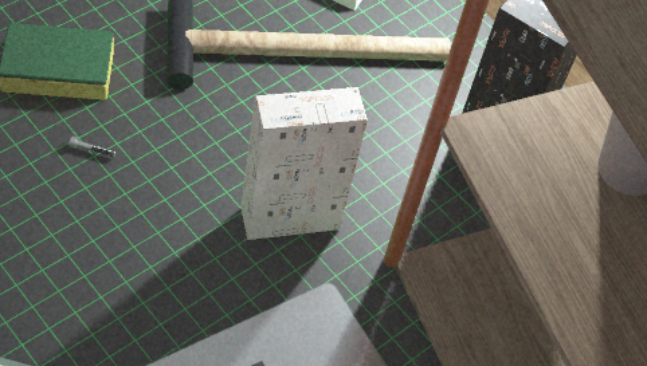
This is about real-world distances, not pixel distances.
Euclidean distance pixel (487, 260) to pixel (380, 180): 14 cm
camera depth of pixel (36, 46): 121 cm
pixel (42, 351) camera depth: 106 cm
